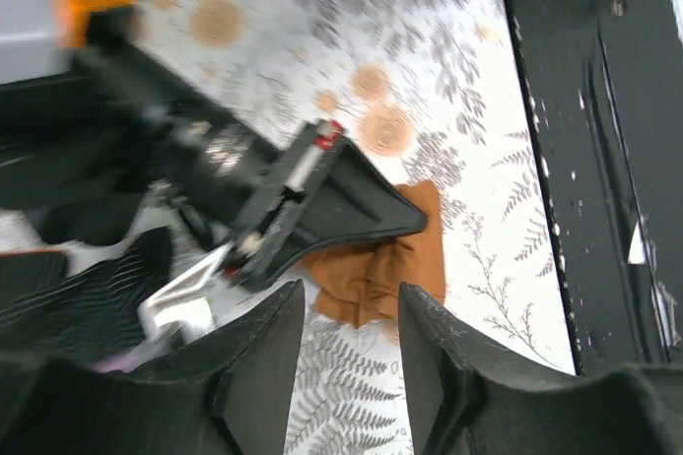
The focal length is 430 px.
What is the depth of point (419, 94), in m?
0.34
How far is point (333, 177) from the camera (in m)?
0.25
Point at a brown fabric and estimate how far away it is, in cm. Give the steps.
Pixel: (361, 271)
Edges: (312, 276), (442, 239)
Span in the image = √((442 − 312)² + (276 − 239)²) = 135 px
Physical span ≈ 9.5 cm
Depth = focal length × physical span ÷ span in the image = 430 × 9.5 ÷ 135 = 30.3 cm
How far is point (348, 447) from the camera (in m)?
0.31
